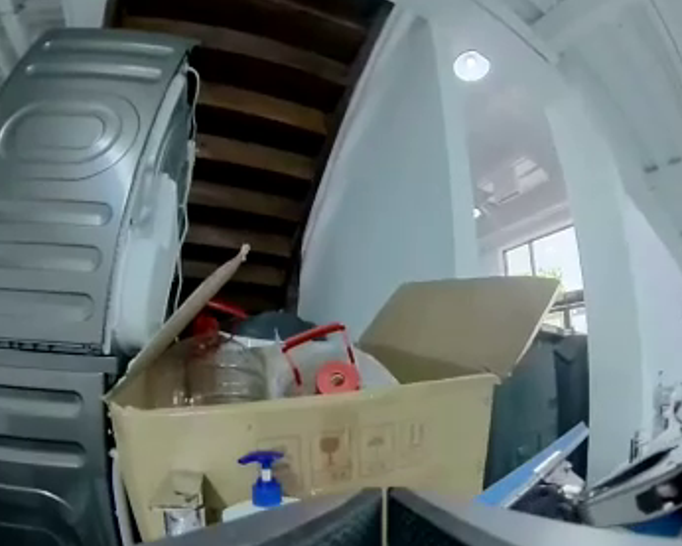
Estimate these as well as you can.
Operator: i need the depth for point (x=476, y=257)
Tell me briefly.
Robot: Close to 82.0 cm.
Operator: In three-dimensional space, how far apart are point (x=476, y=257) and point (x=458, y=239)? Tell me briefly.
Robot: Close to 7.6 cm.
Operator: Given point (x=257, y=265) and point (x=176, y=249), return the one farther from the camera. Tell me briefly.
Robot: Point (x=257, y=265), by depth.
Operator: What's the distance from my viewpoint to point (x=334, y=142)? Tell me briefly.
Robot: I'd estimate 166.6 cm.
